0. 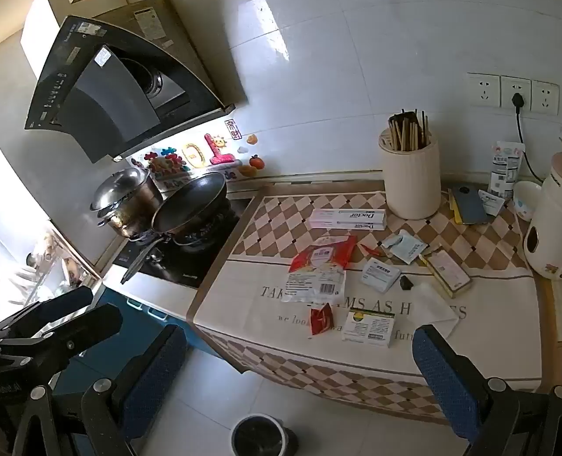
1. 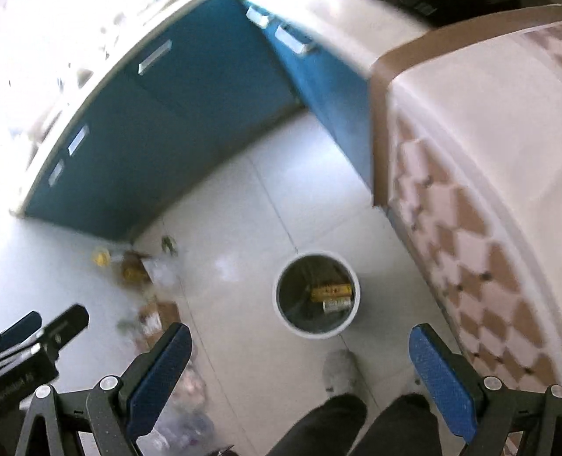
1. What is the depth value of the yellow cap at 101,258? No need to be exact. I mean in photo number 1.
~42 inches
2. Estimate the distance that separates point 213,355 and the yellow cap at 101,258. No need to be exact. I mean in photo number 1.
~27 inches
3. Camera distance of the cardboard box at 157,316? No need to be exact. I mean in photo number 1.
~42 inches
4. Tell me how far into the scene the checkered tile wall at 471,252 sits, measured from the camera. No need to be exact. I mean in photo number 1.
~9 inches
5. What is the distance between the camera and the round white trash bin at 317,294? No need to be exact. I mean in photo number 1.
~35 inches
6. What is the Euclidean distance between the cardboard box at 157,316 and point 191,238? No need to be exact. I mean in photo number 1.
~16 inches
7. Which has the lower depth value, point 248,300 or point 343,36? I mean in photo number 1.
point 343,36
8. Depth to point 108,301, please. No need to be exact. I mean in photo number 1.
~43 inches
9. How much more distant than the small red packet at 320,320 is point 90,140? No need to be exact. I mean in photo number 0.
~10 inches
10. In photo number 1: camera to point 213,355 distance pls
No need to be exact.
~42 inches
